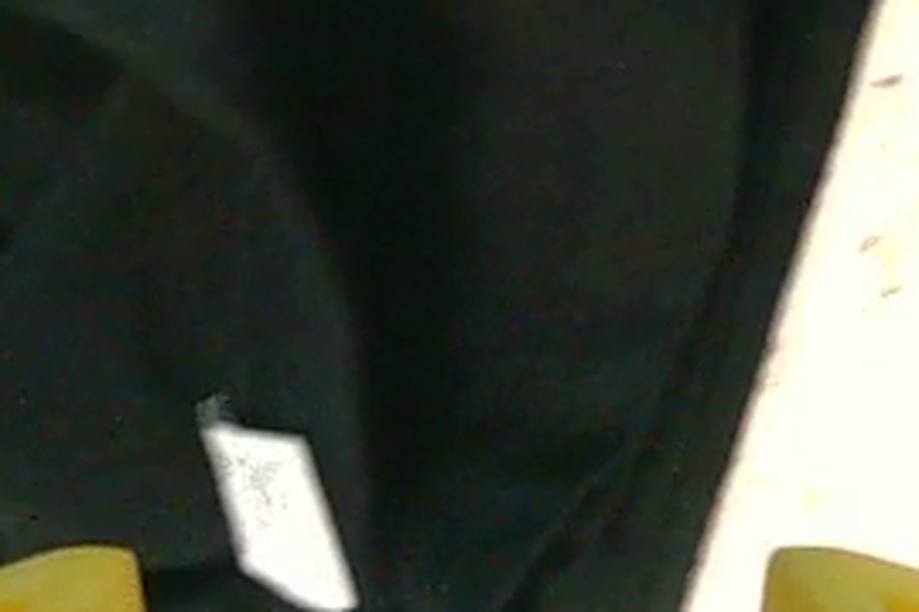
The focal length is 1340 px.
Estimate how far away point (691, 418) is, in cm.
17.0
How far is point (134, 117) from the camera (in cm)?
18.2
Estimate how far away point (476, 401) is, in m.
0.178
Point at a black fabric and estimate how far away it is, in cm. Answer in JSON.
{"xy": [93, 8], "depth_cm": 15.1}
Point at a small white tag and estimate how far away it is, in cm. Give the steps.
Location: (275, 504)
Edges: (250, 428), (308, 610)
Span in the image = √((308 − 250)² + (610 − 428)²) = 191 px
Actual span ≈ 2.7 cm
Distance from the camera = focal length × actual span / span in the image = 1340 × 2.7 / 191 = 18.9 cm
